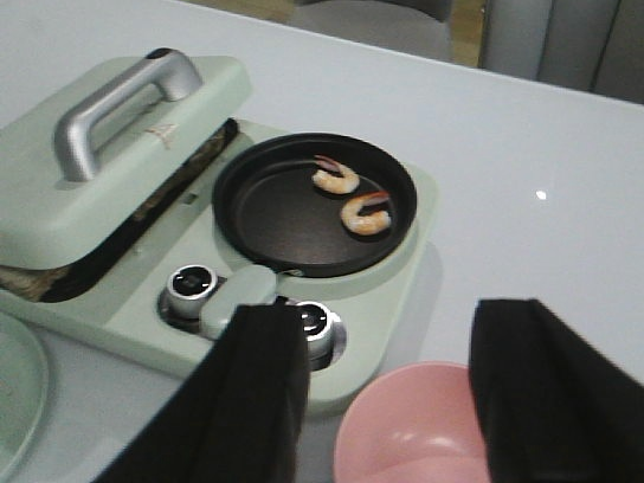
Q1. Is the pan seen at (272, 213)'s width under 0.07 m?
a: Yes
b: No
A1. b

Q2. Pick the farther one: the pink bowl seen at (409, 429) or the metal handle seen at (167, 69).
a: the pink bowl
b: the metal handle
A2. b

